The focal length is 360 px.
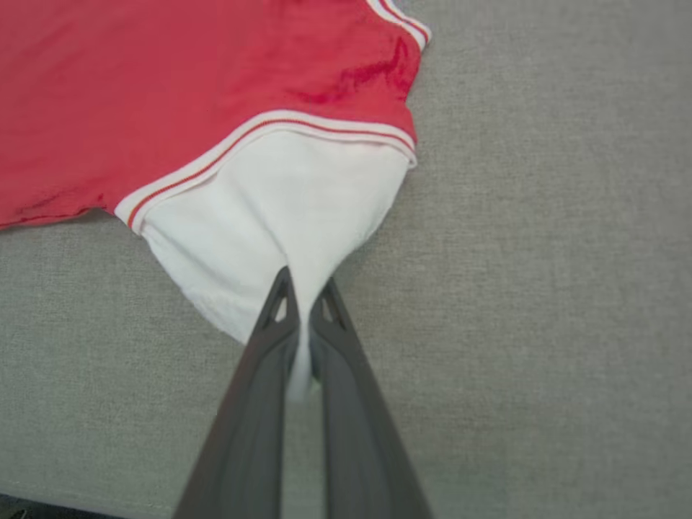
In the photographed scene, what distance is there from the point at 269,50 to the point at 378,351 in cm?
17.2

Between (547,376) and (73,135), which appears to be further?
(73,135)

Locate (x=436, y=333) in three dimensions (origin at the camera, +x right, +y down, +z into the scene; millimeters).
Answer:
(42, 35, 171)

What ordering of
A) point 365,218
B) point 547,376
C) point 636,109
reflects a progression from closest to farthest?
point 365,218, point 547,376, point 636,109

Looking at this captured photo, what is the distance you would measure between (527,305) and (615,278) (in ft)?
0.14

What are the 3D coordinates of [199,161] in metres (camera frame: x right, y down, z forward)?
(-0.071, -0.048, 0.162)

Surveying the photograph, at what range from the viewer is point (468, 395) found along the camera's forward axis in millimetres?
167

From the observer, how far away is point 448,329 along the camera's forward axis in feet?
0.56

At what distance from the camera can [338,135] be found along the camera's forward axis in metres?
0.16

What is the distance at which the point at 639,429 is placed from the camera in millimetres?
161

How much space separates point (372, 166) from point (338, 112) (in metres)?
0.04

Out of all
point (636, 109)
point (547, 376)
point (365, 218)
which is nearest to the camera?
point (365, 218)

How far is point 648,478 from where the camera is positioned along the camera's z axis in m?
0.16

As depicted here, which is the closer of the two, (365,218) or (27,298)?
(365,218)

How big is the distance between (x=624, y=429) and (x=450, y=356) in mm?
79

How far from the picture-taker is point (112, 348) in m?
0.18

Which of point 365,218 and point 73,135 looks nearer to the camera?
point 365,218

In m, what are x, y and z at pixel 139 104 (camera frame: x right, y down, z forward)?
(-0.123, -0.093, 0.196)

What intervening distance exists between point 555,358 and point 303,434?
12.0cm

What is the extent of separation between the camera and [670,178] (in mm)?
181

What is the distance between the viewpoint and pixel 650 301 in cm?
17.0

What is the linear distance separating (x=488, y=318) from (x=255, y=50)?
18.8 cm

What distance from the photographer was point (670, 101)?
190mm
